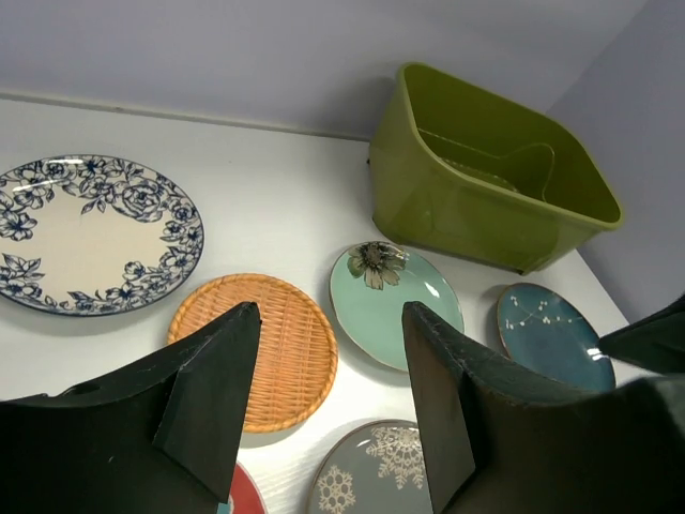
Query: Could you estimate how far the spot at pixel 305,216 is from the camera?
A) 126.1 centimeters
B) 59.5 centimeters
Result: B
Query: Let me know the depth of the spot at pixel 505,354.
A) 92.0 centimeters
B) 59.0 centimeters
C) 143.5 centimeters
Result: B
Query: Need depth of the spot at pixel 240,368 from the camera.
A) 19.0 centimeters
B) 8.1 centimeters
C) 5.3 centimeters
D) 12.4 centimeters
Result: D
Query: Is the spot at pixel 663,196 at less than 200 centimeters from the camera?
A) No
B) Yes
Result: B
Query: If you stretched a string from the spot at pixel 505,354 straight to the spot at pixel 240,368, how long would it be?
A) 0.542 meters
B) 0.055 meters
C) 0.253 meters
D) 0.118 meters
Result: A
